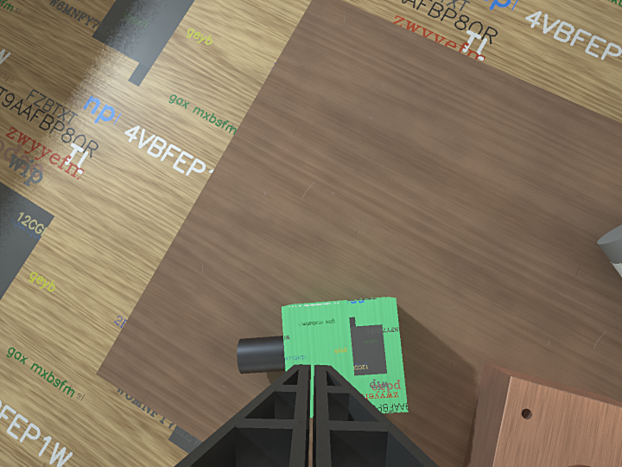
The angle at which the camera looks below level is 81°.
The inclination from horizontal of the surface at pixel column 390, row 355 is 0°.
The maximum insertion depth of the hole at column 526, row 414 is 0.9 cm.
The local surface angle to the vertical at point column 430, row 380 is 90°.
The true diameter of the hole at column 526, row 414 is 0.6 cm.
